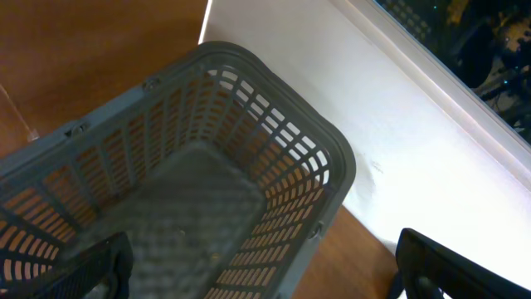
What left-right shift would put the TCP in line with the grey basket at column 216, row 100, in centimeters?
9 centimetres to the left

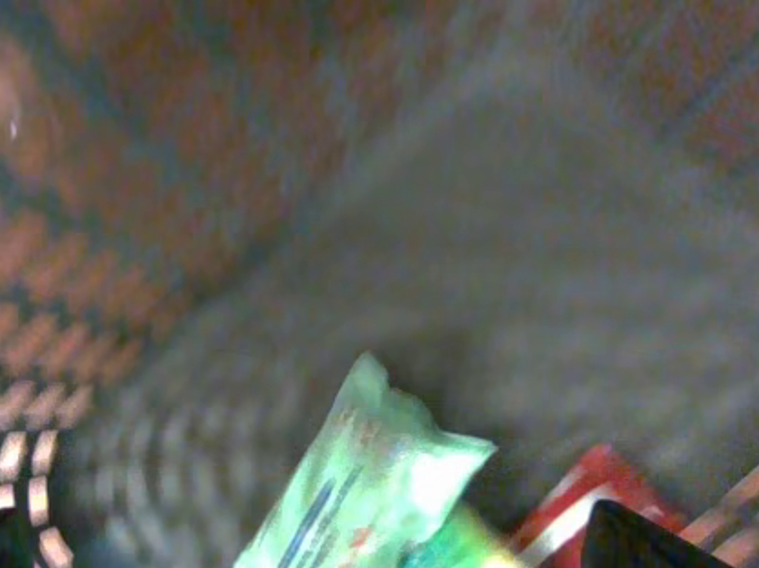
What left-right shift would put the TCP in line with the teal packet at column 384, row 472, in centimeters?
3 centimetres to the right

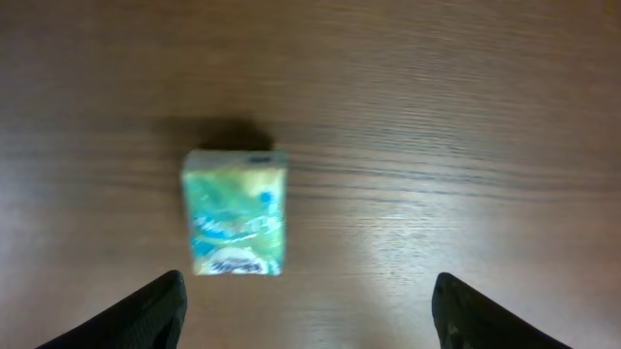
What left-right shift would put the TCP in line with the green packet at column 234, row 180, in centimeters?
4 centimetres to the left

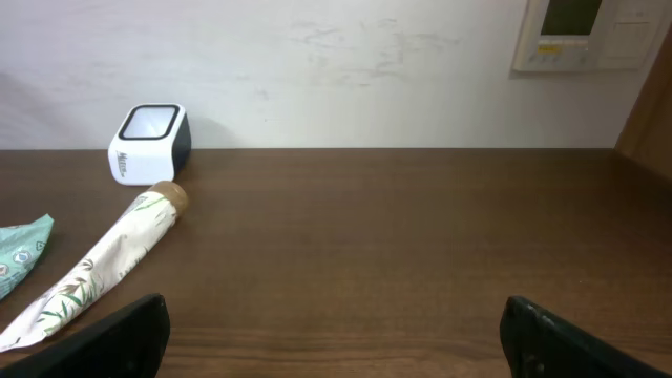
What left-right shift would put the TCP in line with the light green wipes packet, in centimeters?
31 centimetres to the left

